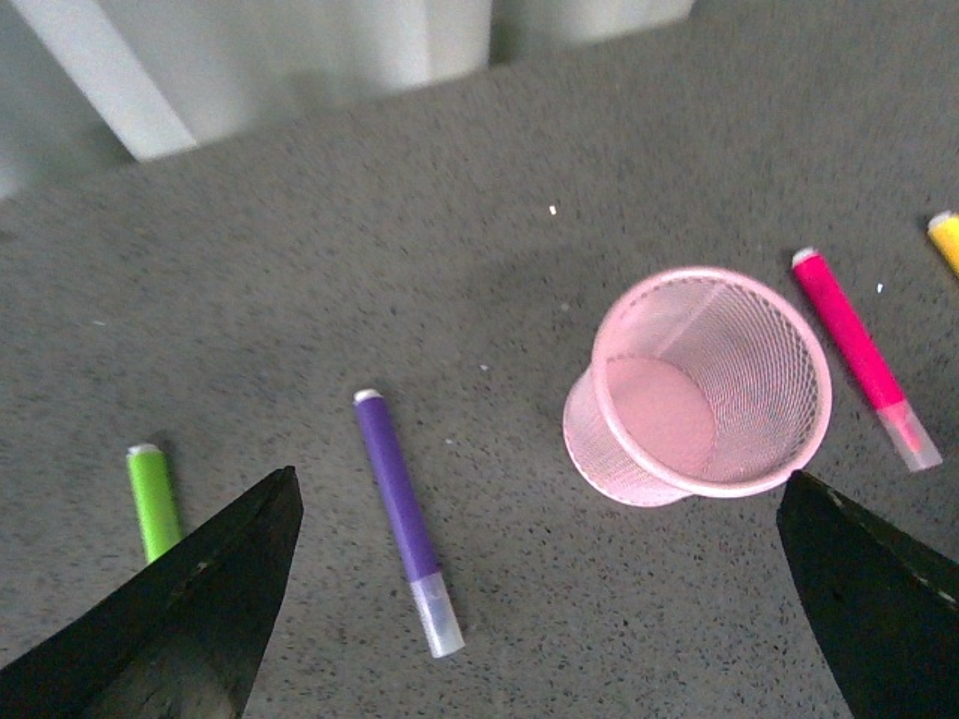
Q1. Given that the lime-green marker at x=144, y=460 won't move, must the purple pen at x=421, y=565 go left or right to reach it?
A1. left

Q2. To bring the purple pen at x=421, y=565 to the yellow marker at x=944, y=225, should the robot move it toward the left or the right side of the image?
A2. right

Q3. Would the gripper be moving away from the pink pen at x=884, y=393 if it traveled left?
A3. yes

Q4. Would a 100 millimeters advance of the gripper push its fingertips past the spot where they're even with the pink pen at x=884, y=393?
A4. no

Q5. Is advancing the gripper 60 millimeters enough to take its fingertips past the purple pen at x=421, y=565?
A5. no

